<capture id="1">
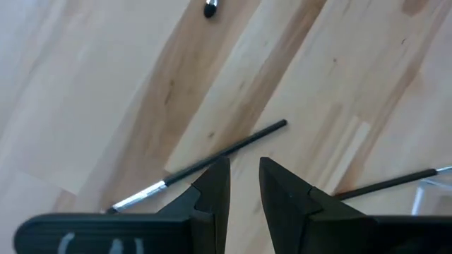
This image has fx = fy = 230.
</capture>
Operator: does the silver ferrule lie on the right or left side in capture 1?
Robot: Left
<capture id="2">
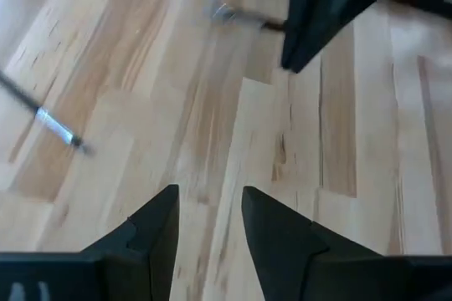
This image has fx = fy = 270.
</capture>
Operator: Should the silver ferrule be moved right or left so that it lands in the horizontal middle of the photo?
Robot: Right
